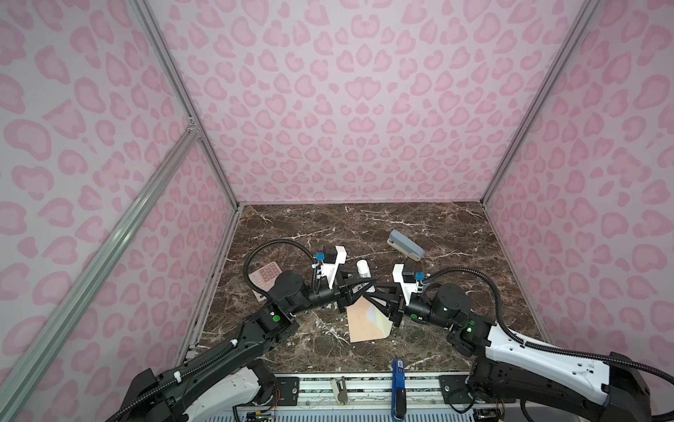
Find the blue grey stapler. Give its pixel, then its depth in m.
(399, 241), 1.026 m
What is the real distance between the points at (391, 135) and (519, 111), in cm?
45.6
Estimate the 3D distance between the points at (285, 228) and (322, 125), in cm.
45.0
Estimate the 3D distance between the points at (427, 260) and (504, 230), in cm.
40.9
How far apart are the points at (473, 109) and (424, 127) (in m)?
0.176
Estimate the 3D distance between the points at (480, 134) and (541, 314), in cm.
69.2
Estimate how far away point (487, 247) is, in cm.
106.8
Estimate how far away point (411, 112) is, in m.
0.950
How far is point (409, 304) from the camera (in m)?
0.594
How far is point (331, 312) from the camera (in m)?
0.903
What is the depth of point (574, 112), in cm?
79.1
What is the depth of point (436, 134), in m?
1.015
